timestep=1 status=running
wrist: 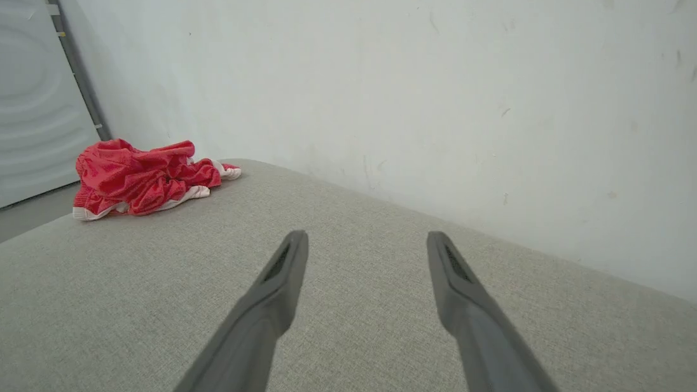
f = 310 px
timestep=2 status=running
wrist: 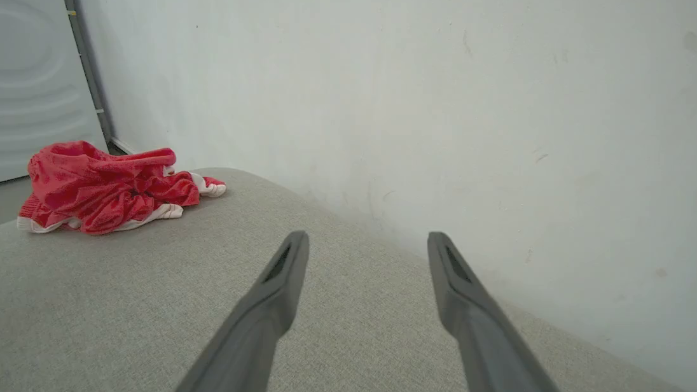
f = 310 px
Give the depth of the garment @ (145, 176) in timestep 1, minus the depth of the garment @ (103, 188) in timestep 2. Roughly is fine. 65 mm.
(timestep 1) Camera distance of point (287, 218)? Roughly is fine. 391 mm.
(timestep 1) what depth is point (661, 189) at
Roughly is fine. 324 mm.
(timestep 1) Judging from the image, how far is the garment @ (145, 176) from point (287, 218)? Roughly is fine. 182 mm.
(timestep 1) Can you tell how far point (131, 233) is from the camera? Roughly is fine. 379 mm.
